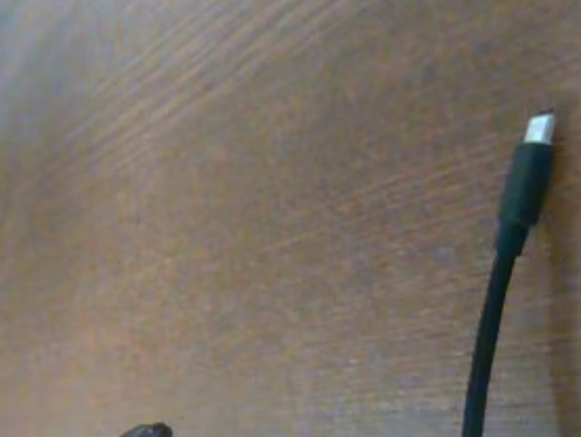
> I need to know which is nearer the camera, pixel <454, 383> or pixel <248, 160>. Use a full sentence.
Between pixel <248, 160> and pixel <454, 383>, the nearer to the camera turns out to be pixel <454, 383>.
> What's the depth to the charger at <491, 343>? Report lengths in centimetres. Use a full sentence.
The charger at <491, 343> appears at a camera distance of 15.4 centimeters.
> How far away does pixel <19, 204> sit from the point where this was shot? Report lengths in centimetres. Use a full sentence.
Pixel <19, 204> lies at roughly 44.0 centimeters from the camera.
